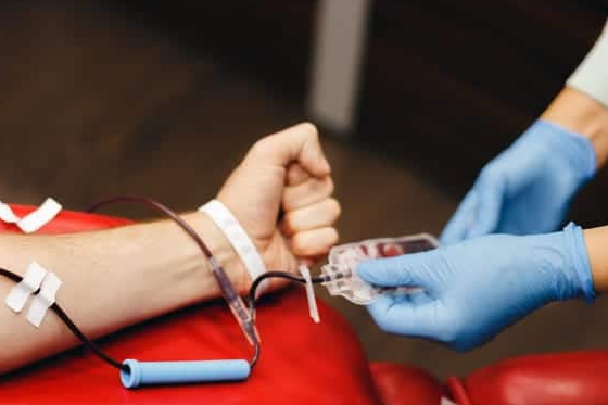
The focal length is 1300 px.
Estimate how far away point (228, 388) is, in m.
0.789
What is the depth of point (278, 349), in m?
0.825
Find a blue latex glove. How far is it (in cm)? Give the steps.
Pixel: (478, 285)
Opposite edges: (367, 308), (589, 263)
Apparent span = sqrt((589 - 367)^2 + (308 - 263)^2) = 227 px
Real span: about 14.5 cm
Distance from the camera = focal length * real span / apparent span = 1300 * 14.5 / 227 = 83.0 cm
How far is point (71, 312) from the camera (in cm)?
79.3
